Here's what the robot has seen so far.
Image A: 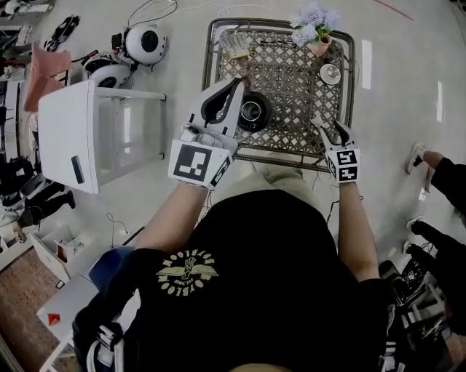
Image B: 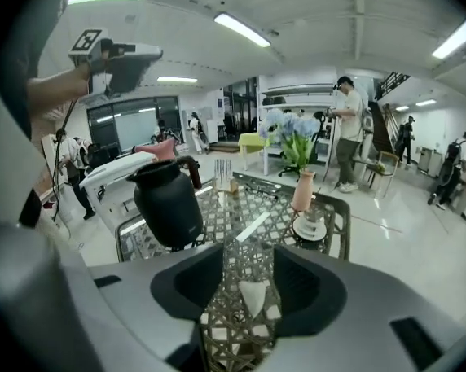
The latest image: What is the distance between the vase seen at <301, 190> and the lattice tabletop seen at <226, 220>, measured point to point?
~24.3 cm

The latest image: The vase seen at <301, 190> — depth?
~32.3 cm

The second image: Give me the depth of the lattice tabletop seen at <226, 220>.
~37.6 cm

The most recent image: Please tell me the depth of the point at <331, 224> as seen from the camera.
~29.4 cm

